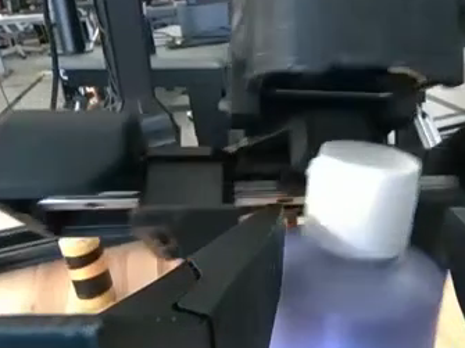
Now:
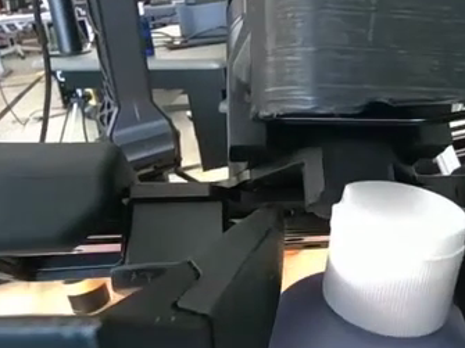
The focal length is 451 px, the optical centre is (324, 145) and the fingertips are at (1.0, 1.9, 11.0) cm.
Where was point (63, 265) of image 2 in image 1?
[84, 227]
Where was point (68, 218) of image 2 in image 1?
[96, 168]
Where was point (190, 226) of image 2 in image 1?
[196, 182]
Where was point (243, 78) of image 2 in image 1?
[240, 55]
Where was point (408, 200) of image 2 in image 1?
[374, 151]
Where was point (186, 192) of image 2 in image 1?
[193, 151]
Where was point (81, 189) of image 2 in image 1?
[106, 145]
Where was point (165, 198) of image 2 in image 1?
[175, 157]
